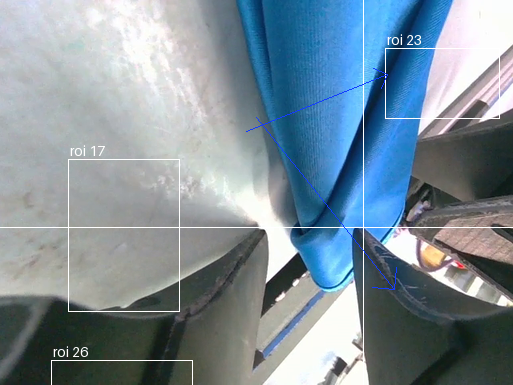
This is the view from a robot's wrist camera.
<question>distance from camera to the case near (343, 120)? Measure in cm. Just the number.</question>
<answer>10.8</answer>
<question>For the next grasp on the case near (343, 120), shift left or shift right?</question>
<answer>right</answer>
